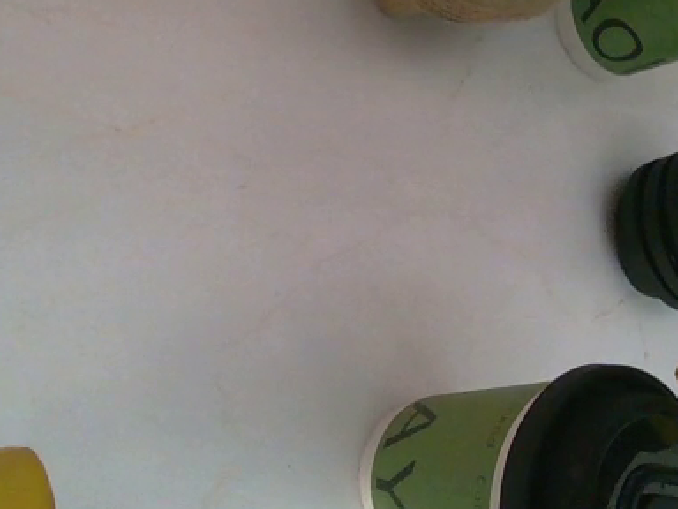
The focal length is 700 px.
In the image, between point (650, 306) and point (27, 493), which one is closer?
point (27, 493)

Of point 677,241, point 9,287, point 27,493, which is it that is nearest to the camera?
point 27,493

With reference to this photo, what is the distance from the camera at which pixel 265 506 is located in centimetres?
26.7

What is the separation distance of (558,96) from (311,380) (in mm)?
217

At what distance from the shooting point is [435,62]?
34.0 cm

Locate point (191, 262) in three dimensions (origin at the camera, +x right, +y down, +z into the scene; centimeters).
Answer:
(-5.5, 0.3, 26.7)

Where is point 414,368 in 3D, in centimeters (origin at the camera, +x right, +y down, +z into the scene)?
(3.3, 5.0, 30.8)

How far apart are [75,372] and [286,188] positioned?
0.351 ft

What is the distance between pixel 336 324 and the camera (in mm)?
293

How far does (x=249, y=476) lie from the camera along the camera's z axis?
26.6cm

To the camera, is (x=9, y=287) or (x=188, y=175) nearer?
(x=9, y=287)

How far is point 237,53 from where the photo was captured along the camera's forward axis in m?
0.288

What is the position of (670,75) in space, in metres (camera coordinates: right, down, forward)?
(0.218, -0.118, 0.438)

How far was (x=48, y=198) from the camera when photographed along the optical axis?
9.66 inches

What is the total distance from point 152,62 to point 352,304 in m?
0.126

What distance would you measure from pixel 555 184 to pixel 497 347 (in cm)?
9.9

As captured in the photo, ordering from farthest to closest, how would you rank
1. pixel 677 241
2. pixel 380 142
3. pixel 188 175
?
pixel 677 241, pixel 380 142, pixel 188 175

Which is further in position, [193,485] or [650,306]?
[650,306]

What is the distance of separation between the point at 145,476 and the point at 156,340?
4.7cm

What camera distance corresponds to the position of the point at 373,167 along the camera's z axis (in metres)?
0.313

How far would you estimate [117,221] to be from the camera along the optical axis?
0.838 feet

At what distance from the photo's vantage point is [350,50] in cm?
31.6

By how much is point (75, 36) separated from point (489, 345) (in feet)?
0.729
